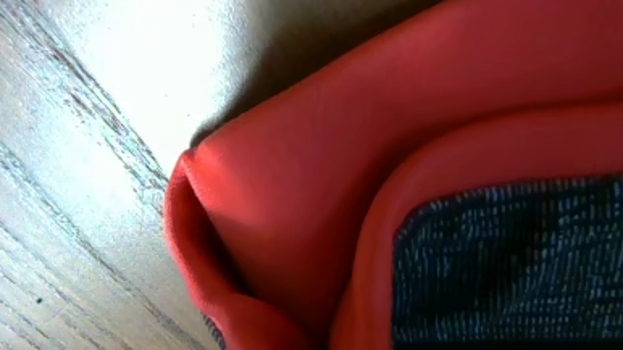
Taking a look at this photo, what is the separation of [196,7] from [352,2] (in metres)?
0.020

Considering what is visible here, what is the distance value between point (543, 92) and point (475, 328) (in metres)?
0.044

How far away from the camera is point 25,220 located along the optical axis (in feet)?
0.291

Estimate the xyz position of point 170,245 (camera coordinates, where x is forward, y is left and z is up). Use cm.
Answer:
(8.3, 2.2, -1.1)

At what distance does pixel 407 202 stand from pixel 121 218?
4.7cm

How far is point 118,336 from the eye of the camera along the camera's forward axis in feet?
0.337

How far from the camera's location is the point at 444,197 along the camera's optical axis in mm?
74

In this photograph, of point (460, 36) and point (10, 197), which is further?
point (10, 197)

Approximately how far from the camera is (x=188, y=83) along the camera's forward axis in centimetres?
7.3

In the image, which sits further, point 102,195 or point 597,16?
point 102,195

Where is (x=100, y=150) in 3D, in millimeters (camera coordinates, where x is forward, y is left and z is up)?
(80, 32, 4)

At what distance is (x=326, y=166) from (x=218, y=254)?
2.4cm

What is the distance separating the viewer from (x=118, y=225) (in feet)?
0.289

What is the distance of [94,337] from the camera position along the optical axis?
0.340ft

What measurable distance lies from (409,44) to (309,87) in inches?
0.55

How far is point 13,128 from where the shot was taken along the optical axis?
7.9 centimetres

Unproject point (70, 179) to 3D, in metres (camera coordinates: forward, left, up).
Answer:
(0.084, 0.038, -0.001)

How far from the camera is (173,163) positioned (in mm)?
81

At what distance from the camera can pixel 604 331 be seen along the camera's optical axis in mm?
89

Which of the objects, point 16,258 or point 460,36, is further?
point 16,258

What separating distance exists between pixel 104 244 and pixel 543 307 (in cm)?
7.5
